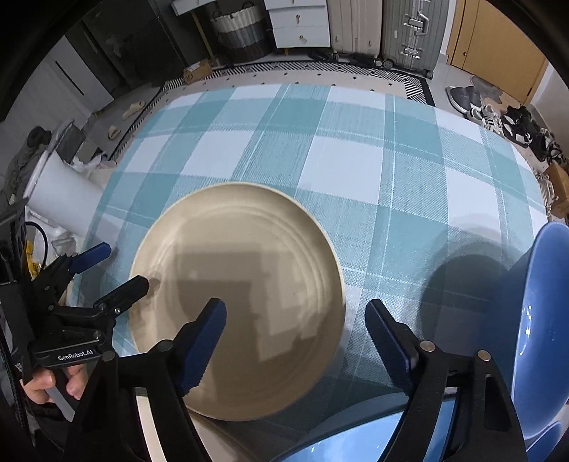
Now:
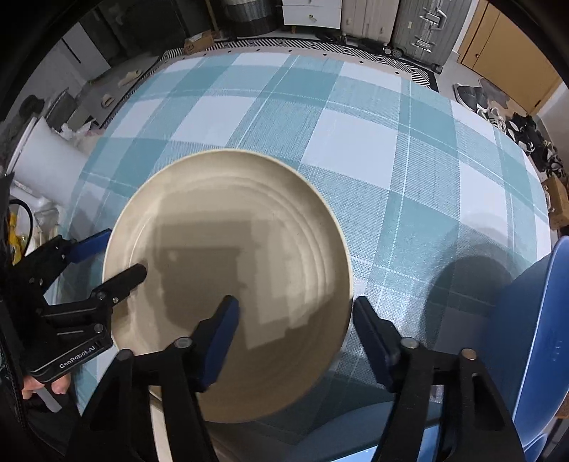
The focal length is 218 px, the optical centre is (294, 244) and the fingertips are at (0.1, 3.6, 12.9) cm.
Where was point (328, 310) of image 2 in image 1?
[326, 320]
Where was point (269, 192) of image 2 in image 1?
[270, 217]
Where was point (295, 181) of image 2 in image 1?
[291, 206]
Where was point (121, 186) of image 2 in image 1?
[139, 217]
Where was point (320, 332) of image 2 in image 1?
[320, 337]
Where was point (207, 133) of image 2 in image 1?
[212, 167]
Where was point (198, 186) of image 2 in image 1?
[210, 215]
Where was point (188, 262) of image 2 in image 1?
[205, 281]
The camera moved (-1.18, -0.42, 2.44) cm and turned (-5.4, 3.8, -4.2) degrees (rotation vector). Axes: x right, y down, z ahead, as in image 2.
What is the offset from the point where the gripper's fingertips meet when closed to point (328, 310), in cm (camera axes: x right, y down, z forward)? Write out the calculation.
Same point in image 1: (326, 320)
Lens distortion: small
Corrected for the turn = (326, 320) rotated by (5.4, -3.8, 4.2) degrees = (306, 299)
Parallax in x = 306 - 328 = -22 px
Pixels from centre = 306 - 294 = 12 px
Depth = (focal length * move right - pixels from centre * move ahead) / parallax = (218 * (-1.18) - 12 * 2.44) / (-22) = (-257.24 - 29.28) / (-22) = -286.52 / (-22) = 13.0 cm
Right of the camera ≈ 2.1 cm
Down from the camera ≈ 4.1 cm
Offset = (right, down, depth) - fingertips = (2.1, 4.1, 13.0) - (0.1, 3.6, 12.9) = (2.0, 0.5, 0.1) cm
Between the fingers? yes
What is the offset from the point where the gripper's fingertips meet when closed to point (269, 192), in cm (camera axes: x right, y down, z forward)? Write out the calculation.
Same point in image 1: (270, 217)
Lens distortion: small
Corrected for the turn = (270, 217) rotated by (5.4, -3.8, 4.2) degrees = (258, 193)
Parallax in x = 258 - 269 = -11 px
Pixels from centre = 258 - 294 = -36 px
Depth = (focal length * move right - pixels from centre * move ahead) / parallax = (218 * (-1.18) - (-36) * 2.44) / (-11) = (-257.24 - (-87.84)) / (-11) = -169.4 / (-11) = 15.4 cm
Right of the camera ≈ -1.9 cm
Down from the camera ≈ -3.8 cm
Offset = (right, down, depth) - fingertips = (-1.9, -3.8, 15.4) - (0.1, 3.6, 12.9) = (-2.0, -7.4, 2.5) cm
Between the fingers? no
